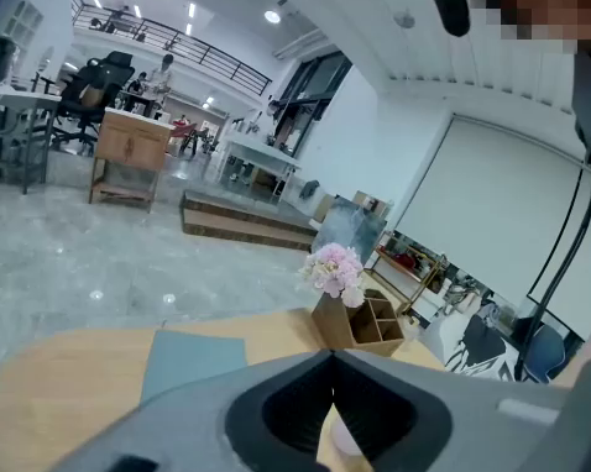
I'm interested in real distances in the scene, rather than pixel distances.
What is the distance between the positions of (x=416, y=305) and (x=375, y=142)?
2340 mm

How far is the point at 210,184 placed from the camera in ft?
7.377

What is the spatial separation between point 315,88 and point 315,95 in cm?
69.0

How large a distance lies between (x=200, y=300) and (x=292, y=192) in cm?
281.8

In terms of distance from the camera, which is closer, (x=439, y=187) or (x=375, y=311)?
(x=375, y=311)

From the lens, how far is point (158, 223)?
4.969 ft

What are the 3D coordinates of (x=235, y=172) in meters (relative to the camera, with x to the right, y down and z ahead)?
(-1.158, -1.216, 3.549)

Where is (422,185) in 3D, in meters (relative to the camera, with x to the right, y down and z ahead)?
(1.597, -0.691, 2.047)

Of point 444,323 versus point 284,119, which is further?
point 284,119

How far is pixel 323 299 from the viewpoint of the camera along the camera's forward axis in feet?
1.417

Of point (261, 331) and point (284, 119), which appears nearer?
point (261, 331)

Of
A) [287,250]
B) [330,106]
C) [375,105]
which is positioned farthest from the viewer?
[330,106]

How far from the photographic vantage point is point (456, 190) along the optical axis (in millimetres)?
1695

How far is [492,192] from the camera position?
1.368m

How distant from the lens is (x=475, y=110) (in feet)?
4.738

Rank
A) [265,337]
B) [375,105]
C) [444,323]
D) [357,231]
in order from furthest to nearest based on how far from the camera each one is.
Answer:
[375,105] > [357,231] > [444,323] > [265,337]

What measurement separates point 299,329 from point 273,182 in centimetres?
406.8

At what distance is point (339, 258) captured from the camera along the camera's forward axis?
377 mm

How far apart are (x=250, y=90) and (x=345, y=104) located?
416.2 cm

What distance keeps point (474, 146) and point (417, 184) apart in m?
0.903

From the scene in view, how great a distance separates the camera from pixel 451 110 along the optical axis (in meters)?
1.738

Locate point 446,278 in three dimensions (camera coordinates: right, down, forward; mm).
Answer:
(1654, 447, 1606)

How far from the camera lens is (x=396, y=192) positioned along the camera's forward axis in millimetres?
2133
